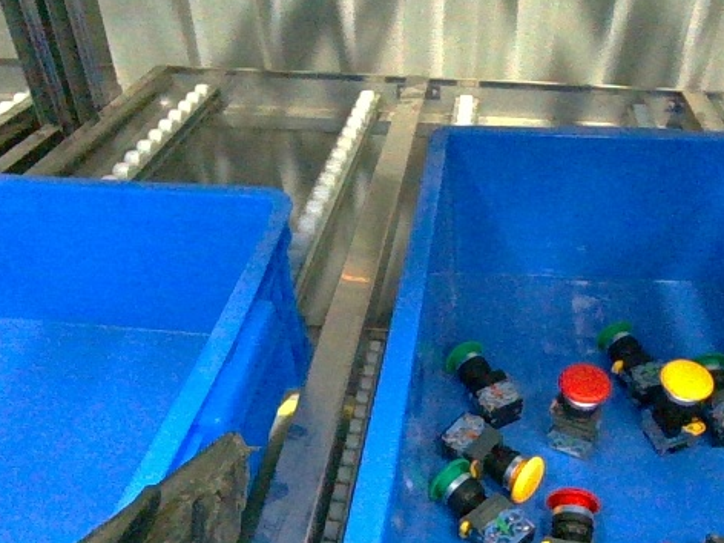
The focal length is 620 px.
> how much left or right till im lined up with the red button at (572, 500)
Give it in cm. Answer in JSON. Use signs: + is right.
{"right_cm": 9.1}
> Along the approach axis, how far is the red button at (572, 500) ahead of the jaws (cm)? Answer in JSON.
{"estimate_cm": 24.2}
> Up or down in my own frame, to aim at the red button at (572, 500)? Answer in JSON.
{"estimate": "down"}
